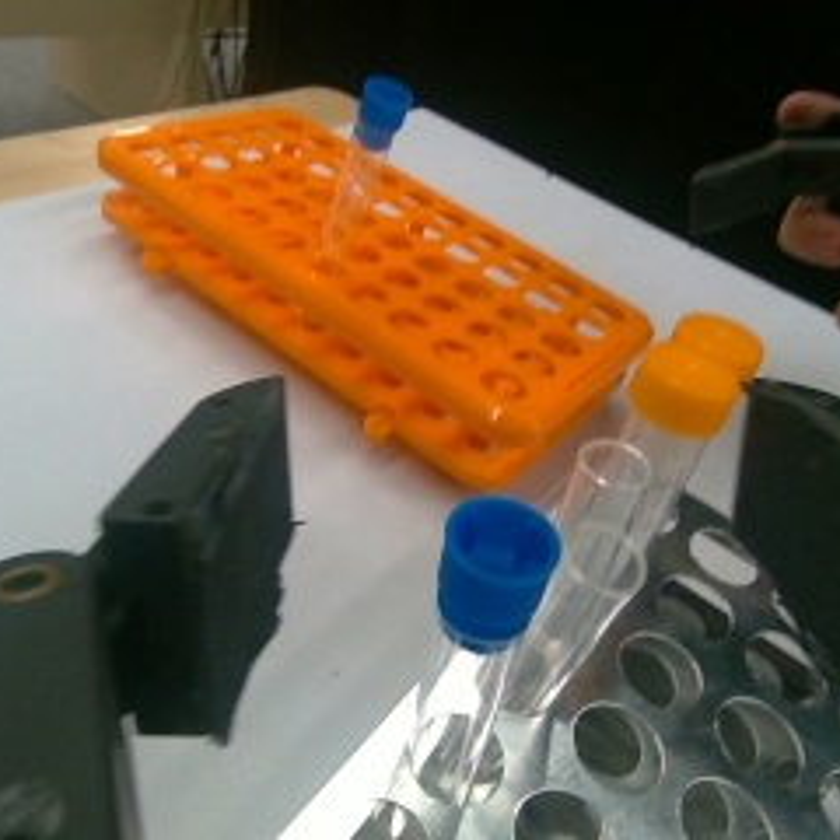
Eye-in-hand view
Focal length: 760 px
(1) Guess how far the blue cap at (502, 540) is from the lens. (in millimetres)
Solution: 111 millimetres
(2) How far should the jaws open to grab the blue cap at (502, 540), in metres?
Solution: 0.014 metres
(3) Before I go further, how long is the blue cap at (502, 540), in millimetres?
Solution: 22 millimetres
